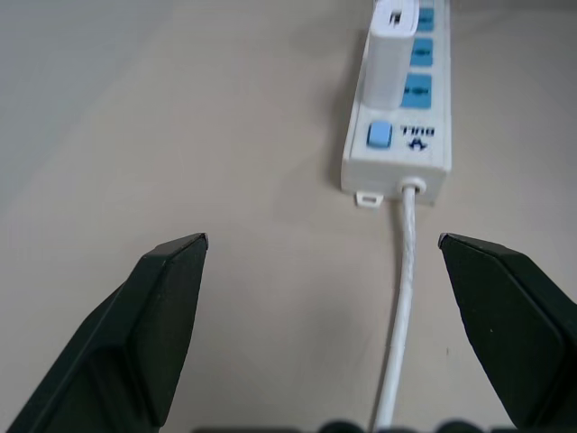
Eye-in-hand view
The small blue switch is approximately 0.5 inches in width.
